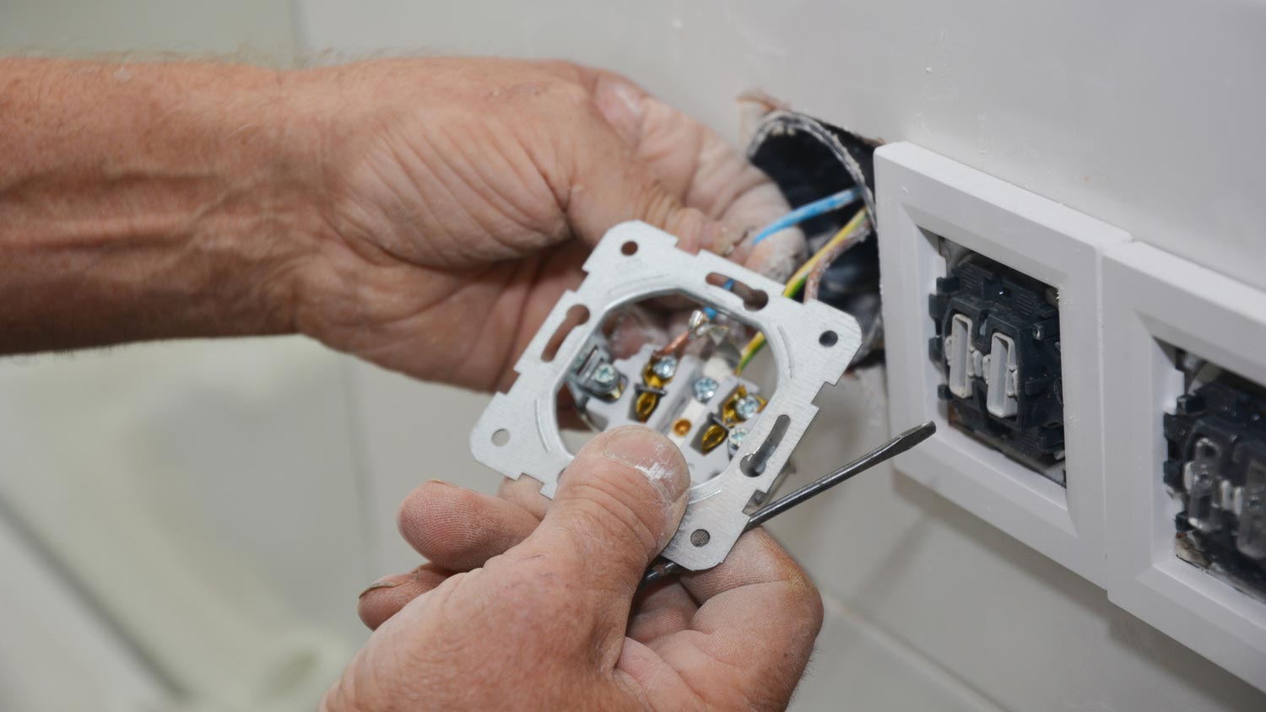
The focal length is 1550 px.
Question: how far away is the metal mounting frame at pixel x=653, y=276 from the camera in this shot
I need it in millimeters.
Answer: ~344 millimetres

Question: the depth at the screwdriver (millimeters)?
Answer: ~310 millimetres

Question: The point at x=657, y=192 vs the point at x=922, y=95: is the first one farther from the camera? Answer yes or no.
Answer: Yes

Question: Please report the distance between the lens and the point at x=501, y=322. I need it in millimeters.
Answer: ~441 millimetres

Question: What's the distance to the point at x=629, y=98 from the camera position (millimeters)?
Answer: ~396 millimetres

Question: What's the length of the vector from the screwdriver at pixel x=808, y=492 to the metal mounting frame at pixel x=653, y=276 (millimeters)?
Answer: ~64 millimetres

